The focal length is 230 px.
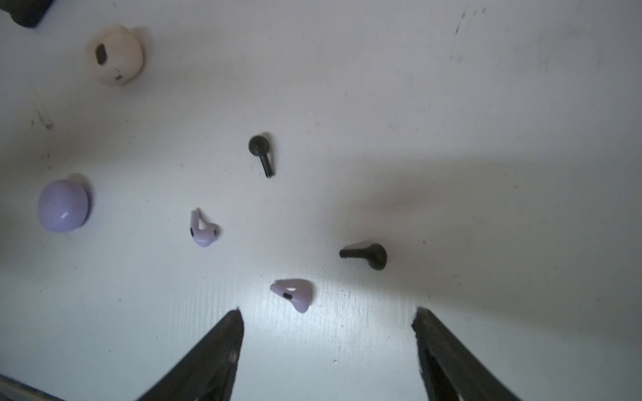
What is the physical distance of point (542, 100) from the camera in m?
0.141

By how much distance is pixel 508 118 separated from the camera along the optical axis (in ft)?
0.476

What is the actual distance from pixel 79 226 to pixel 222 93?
0.195 meters

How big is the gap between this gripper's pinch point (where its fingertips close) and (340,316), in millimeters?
76

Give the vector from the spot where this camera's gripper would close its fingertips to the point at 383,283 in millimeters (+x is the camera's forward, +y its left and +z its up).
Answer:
(62, -39, -8)

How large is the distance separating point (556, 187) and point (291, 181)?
0.173 metres

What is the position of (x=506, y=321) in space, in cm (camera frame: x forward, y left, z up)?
(13.8, -10.8, -7.3)

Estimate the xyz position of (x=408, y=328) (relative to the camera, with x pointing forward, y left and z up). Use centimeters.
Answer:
(15.1, -5.3, -8.4)

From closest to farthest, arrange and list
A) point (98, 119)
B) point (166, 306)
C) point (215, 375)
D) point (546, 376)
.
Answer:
point (215, 375)
point (546, 376)
point (166, 306)
point (98, 119)

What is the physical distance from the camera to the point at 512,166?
0.143 metres

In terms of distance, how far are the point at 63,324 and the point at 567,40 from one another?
0.477m

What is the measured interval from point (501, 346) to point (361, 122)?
0.162m

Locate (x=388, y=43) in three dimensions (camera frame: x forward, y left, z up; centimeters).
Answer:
(16.8, -4.4, 10.5)

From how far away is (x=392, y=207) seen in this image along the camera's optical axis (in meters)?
0.158

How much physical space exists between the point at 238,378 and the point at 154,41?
30.2 cm

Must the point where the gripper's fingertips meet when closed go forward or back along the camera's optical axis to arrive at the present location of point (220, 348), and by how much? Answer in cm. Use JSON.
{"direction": "back", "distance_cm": 1.9}

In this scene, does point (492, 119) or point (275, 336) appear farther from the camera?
point (275, 336)

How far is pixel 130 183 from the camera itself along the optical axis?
8.63 inches

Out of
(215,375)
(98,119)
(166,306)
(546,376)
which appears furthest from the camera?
(98,119)

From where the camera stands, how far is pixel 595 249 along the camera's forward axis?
130 mm

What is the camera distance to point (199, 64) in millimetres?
209

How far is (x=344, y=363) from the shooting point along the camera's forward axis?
15.9cm

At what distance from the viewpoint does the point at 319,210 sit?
171mm

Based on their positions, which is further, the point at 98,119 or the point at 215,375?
the point at 98,119

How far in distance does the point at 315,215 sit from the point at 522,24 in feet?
0.601

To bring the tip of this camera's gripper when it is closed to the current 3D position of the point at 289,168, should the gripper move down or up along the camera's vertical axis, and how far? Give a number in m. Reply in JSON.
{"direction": "up", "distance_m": 0.069}
